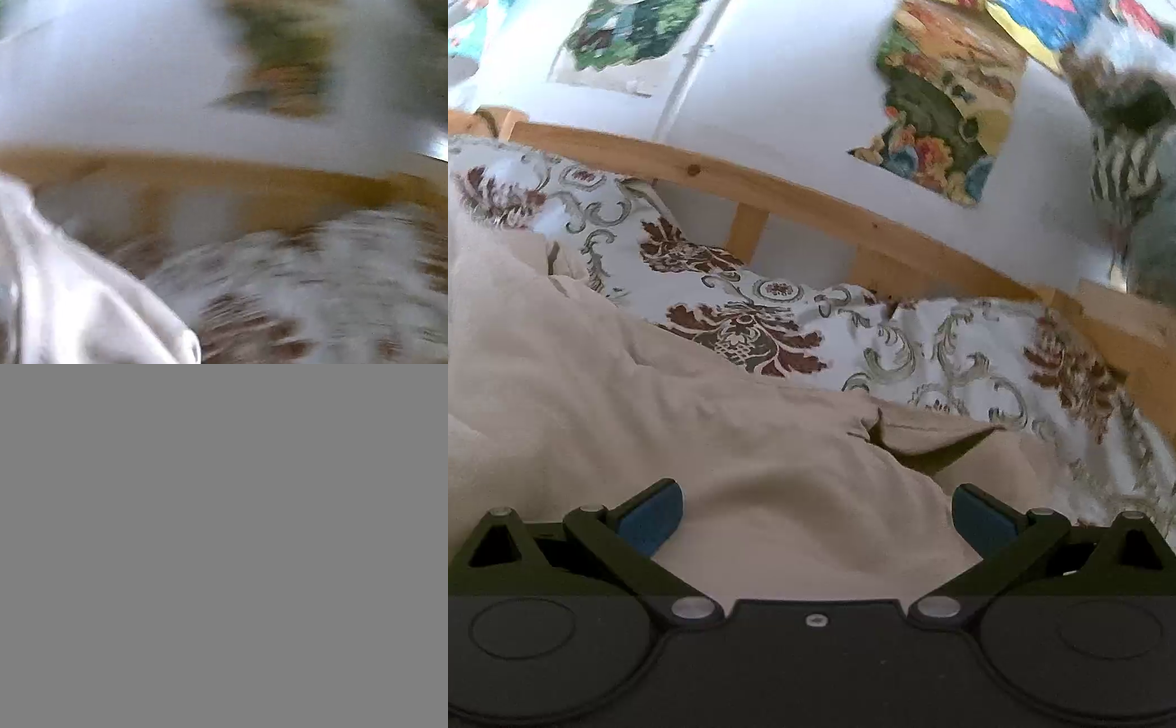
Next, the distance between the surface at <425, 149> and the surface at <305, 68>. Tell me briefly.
About 0.359m, straight-line.

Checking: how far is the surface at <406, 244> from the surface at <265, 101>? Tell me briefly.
Around 0.340m, point to point.

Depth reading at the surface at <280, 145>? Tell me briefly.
The camera is 0.755m from the surface at <280, 145>.

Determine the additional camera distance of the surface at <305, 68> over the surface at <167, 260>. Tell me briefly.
That's about 0.158m.

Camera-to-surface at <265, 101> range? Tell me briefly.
The depth is 0.733m.

